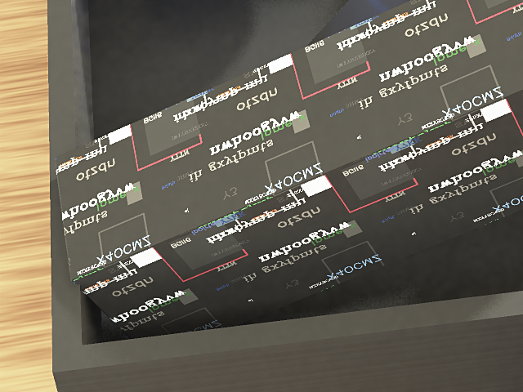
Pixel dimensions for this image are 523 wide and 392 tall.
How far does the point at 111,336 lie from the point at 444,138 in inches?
7.36

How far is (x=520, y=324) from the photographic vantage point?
575 mm

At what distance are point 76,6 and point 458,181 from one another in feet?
0.80

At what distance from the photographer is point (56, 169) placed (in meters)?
0.63

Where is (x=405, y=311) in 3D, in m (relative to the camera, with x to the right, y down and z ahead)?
(0.054, 0.043, 0.575)

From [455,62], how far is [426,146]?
34 mm

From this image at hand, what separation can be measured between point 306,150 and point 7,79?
26.7 cm

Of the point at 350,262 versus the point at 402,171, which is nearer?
the point at 402,171

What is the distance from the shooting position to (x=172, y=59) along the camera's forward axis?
795mm

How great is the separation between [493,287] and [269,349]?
0.14 m

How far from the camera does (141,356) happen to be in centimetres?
56.8

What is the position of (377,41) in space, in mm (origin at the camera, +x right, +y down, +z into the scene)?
(45, -60, 594)

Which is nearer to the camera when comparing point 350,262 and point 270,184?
point 270,184

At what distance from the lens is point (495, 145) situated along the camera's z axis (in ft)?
1.89

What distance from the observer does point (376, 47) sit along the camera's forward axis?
592 mm

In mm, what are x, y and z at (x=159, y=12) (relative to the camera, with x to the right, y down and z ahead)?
(-55, -99, 822)

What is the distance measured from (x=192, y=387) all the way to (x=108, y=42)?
280mm

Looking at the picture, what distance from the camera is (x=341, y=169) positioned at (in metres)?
0.57

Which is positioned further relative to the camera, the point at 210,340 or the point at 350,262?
the point at 350,262

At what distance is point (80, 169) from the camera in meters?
0.62

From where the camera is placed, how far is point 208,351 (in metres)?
0.57
